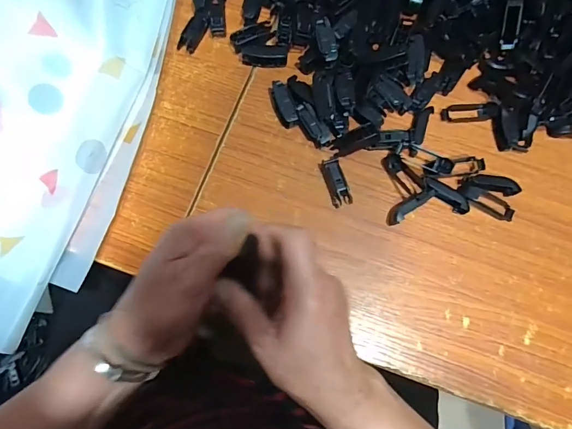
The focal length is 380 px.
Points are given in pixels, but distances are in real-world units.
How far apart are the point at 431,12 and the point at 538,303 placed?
1.010ft

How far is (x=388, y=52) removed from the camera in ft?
1.252

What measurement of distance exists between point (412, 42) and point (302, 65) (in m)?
0.114

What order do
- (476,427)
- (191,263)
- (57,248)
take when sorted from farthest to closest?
(476,427), (57,248), (191,263)

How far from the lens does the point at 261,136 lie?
39.0 centimetres

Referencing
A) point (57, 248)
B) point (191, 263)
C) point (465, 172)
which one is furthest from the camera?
point (465, 172)

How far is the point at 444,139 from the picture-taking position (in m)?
0.396

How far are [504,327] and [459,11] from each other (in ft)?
1.066

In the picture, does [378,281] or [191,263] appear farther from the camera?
[378,281]

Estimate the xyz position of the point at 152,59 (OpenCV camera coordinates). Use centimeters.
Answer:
(-14.2, -16.4, 39.7)

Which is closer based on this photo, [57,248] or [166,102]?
[57,248]

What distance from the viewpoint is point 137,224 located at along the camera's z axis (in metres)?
0.364

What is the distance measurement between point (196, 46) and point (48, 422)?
0.364m

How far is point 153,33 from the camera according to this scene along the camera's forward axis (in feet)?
1.318

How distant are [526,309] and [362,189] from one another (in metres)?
0.188

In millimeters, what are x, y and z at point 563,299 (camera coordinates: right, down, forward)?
(261, 80, 353)

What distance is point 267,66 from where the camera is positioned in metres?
0.411

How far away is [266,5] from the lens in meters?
0.424

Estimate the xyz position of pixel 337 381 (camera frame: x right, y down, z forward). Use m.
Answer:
(0.034, 0.111, 0.249)

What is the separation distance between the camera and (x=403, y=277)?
0.359 metres

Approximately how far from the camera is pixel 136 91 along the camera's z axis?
388mm

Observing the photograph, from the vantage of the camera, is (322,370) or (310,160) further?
(310,160)

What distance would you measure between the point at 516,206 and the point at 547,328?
11.6cm
